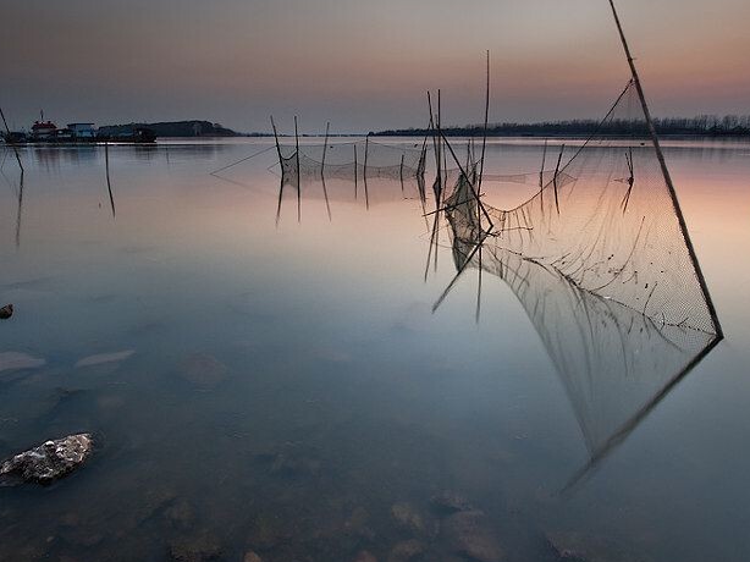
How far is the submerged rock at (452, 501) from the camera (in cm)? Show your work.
Opposite edges: (430, 506), (467, 499)
Actual size ≈ 22.5 cm
Size in pixels = √((467 − 430)² + (506 − 499)²) = 38 px
Focal length ≈ 480 px
Depth = focal length × actual size ÷ size in pixels = 480 × 22.5 ÷ 38 = 284.2 cm
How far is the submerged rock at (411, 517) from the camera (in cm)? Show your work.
Opposite edges: (391, 508), (427, 526)
Actual size ≈ 22.9 cm
Size in pixels = √((427 − 391)² + (526 − 508)²) = 40 px
Depth = focal length × actual size ÷ size in pixels = 480 × 22.9 ÷ 40 = 274.8 cm
